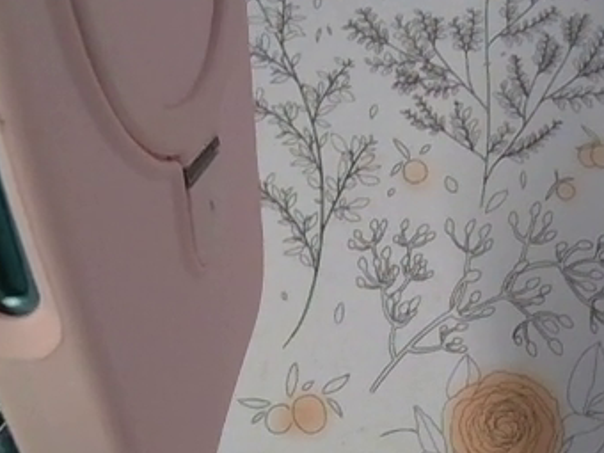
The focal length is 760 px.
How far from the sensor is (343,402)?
251 mm

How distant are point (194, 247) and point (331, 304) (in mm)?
161

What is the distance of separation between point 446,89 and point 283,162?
6.7 centimetres

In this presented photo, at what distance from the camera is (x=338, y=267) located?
266 mm

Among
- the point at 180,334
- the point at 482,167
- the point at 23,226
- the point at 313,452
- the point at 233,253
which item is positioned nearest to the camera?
the point at 23,226

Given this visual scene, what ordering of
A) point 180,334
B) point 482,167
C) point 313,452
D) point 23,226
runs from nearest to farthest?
point 23,226
point 180,334
point 313,452
point 482,167

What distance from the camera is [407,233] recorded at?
0.268 m

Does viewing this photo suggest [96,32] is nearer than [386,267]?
Yes

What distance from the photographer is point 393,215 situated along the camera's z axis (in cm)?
27.1

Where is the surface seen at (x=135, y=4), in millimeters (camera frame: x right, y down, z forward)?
(-17, -23, 85)

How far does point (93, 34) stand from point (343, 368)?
0.635 feet

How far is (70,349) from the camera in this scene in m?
0.076

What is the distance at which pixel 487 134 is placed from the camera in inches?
10.96

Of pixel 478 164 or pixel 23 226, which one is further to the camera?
pixel 478 164

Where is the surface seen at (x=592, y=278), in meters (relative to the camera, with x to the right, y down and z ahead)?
(0.103, 0.018, 0.258)

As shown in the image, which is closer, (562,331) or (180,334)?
(180,334)

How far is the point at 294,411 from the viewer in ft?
0.823

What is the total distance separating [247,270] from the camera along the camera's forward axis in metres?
0.128

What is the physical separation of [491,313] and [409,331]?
0.029m

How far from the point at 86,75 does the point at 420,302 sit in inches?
7.83

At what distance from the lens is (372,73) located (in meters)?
0.289

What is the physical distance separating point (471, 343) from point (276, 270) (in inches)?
2.83

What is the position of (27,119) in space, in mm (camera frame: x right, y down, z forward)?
(-22, -9, 68)
